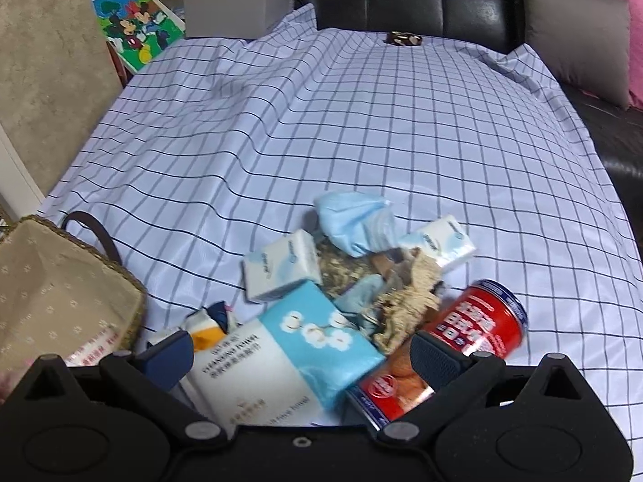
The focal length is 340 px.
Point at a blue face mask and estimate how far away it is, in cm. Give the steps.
Location: (359, 223)
Endpoints: (321, 229), (392, 213)
Apparent size = √((392 − 321)² + (229 − 213)²) = 73 px
Physical size ≈ 7.1 cm
Distance from the camera = focal length × physical size ÷ apparent size = 340 × 7.1 ÷ 73 = 33.1 cm
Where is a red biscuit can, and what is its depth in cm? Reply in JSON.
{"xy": [485, 319], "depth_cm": 23.0}
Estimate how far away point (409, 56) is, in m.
0.659
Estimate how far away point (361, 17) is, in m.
0.886
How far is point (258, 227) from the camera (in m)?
0.381
